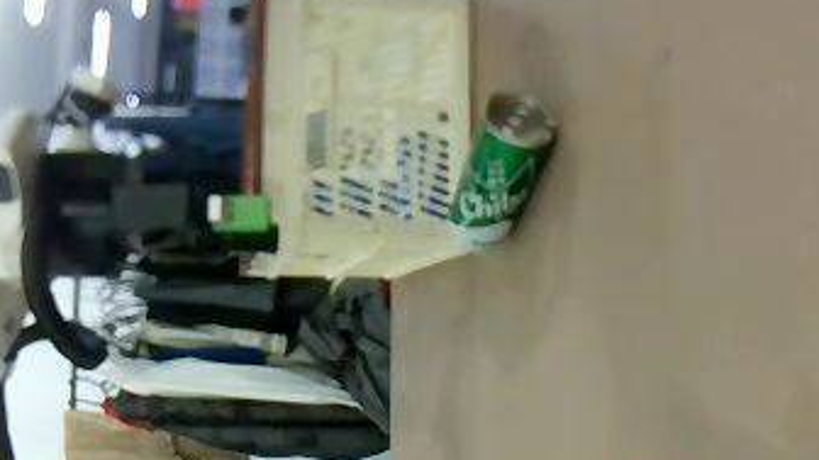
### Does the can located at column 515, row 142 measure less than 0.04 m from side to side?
no

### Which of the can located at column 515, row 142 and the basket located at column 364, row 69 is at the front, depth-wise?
The nearer one is the can.

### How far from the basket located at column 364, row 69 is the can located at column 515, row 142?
approx 0.240 m

